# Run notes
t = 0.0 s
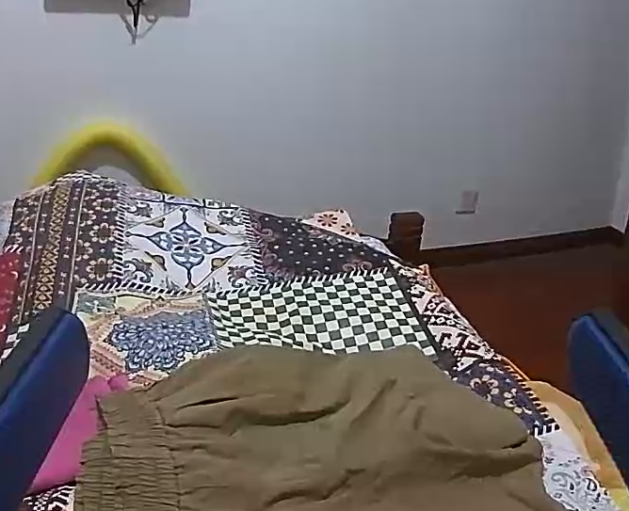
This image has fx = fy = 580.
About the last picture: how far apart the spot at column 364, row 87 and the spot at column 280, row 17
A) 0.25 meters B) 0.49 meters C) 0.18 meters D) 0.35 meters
D)
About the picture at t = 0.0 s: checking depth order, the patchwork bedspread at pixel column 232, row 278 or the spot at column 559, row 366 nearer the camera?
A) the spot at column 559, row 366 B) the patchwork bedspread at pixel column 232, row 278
B)
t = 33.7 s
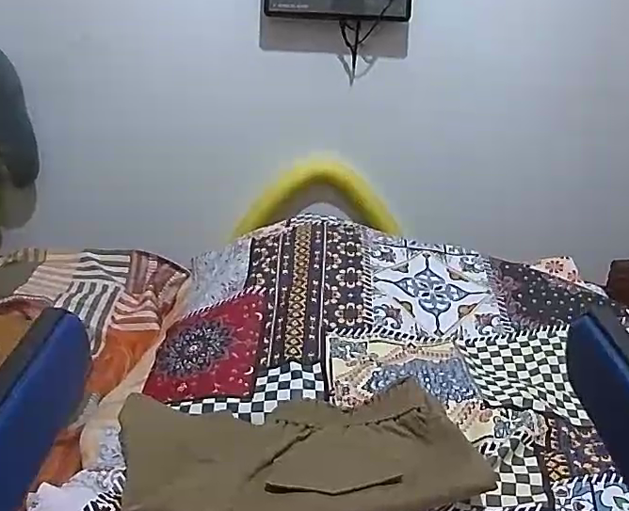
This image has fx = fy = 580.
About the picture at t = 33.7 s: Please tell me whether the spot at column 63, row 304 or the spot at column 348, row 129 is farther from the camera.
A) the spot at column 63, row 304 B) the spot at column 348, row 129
B)
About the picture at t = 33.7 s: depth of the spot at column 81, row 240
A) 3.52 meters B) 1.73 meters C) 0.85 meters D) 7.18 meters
B)
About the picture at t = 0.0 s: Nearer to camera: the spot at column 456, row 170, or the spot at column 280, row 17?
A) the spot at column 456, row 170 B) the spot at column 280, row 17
B)
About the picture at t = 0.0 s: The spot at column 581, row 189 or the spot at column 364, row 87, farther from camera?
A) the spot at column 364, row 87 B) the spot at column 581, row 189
B)
